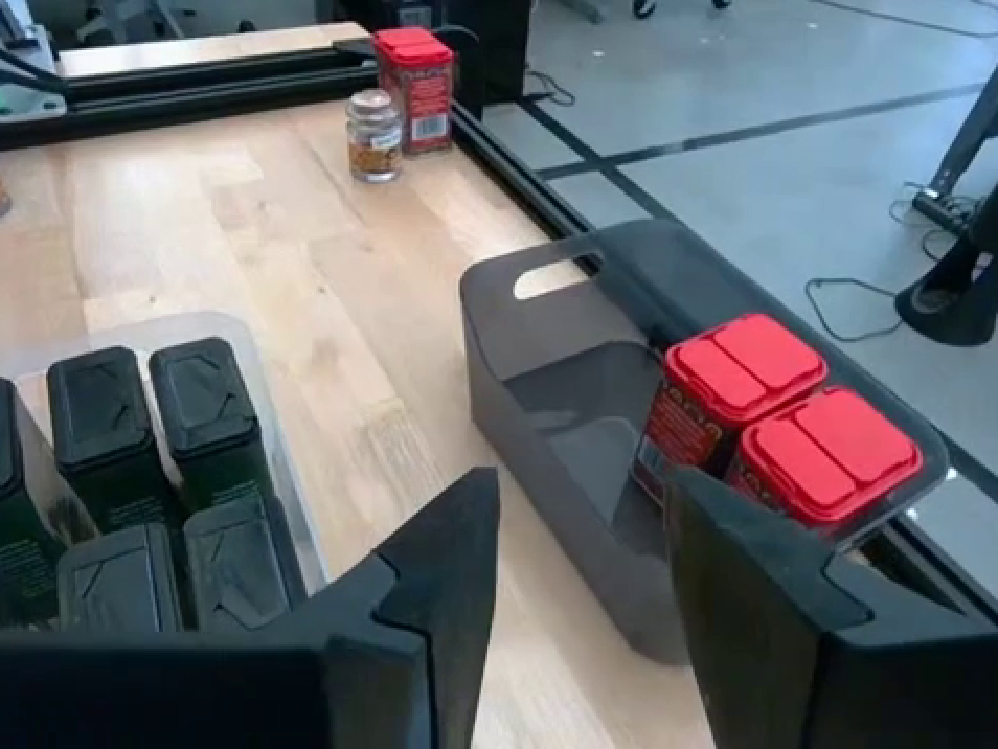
A crop window starts centred on the image; to bring it closer to the red-topped container at pixel (743, 369), should it slide right or left?
=> right
Pulling the red-topped container at pixel (743, 369) to centre it in the picture: is the trailing edge its left or right side?
=> right
